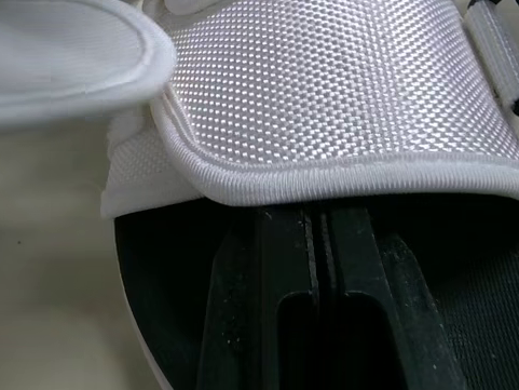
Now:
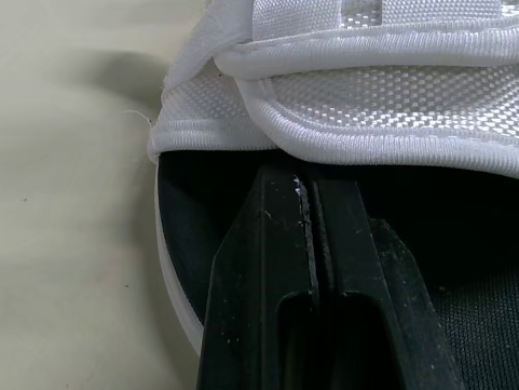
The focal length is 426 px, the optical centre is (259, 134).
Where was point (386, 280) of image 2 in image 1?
on the gripper
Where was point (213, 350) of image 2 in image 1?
on the gripper
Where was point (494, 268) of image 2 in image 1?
[467, 269]
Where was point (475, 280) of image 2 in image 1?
[448, 283]
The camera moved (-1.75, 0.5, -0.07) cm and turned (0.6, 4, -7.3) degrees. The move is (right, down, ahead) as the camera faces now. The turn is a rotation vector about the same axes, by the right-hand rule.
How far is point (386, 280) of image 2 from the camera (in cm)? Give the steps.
In image 1: it moves with the camera, so can't triangulate
Depth ≈ 6.1 cm
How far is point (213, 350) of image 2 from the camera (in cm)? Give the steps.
In image 1: it moves with the camera, so can't triangulate
Depth ≈ 5.2 cm
